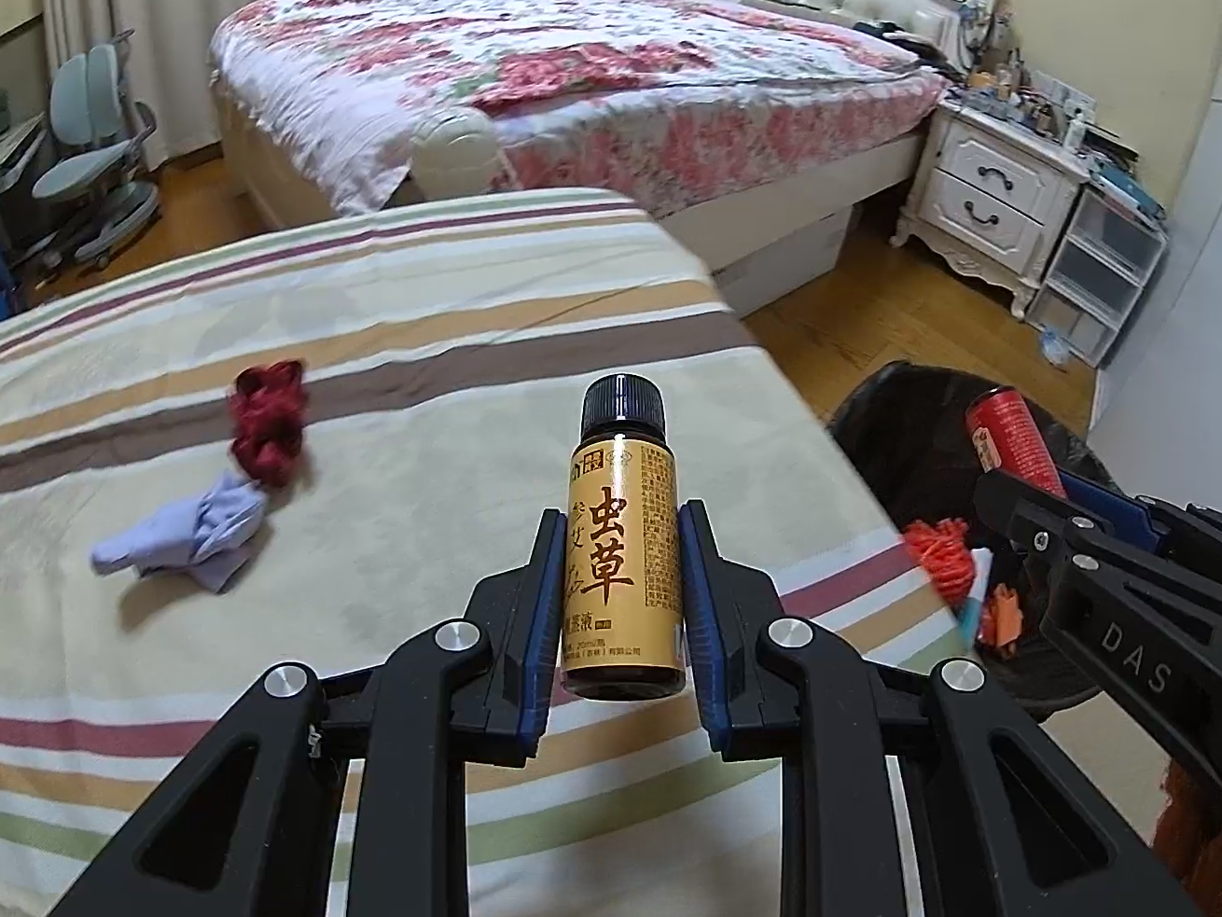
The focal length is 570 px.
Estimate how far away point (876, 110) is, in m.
1.178
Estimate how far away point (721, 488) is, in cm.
21.6
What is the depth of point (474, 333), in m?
0.269
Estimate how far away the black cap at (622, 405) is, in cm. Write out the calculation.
True size ≈ 1.8 cm
Edges: (583, 405), (662, 406)
Size in pixels = √((662 − 583)² + (406 − 405)²) = 79 px
Distance = focal length × true size ÷ size in pixels = 570 × 1.8 ÷ 79 = 13.0 cm
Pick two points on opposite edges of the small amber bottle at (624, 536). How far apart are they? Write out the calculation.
True size ≈ 2.1 cm
Edges: (568, 539), (675, 535)
Size in pixels = √((675 − 568)² + (539 − 535)²) = 107 px
